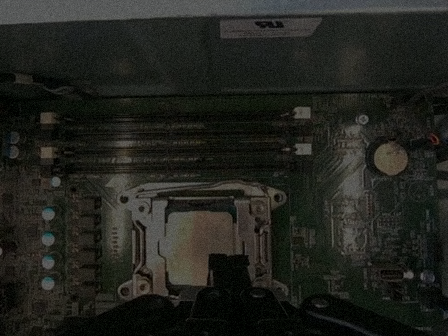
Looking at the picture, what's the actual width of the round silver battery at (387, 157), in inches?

0.9 inches

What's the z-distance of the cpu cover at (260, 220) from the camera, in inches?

8.3 inches

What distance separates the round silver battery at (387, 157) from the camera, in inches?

8.2 inches

